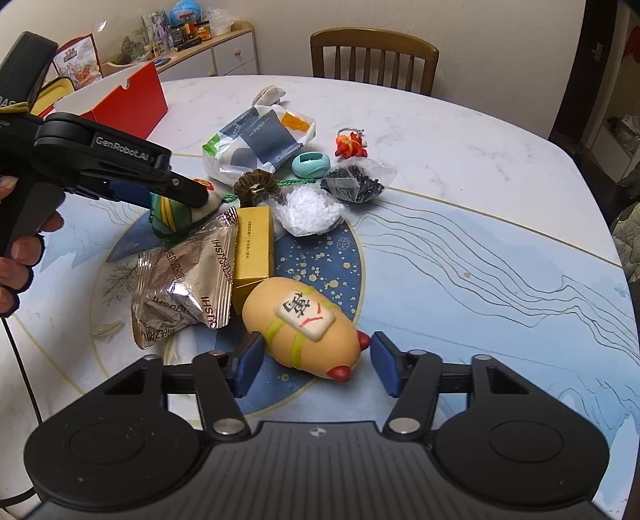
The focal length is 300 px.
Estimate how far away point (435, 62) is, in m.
0.760
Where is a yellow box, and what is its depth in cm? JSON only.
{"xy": [254, 244], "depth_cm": 21.2}
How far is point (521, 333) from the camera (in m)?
0.194
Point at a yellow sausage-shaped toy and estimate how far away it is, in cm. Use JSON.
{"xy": [307, 333], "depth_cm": 13.7}
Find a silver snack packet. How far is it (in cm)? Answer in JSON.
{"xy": [185, 282], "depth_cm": 18.1}
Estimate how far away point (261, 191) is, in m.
0.244
